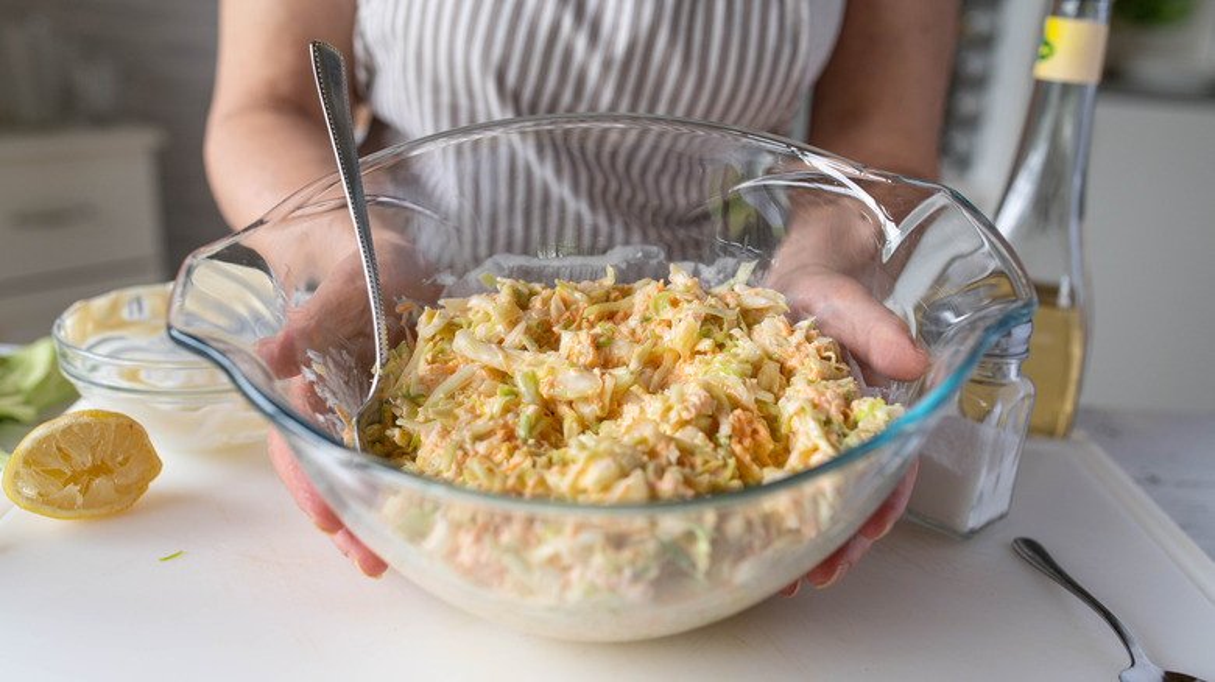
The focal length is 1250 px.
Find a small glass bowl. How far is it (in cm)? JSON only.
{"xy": [150, 372], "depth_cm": 55.0}
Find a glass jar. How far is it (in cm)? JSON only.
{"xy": [977, 444], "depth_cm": 52.0}
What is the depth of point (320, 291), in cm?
49.3
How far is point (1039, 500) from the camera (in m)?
0.564
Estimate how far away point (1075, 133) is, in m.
0.611
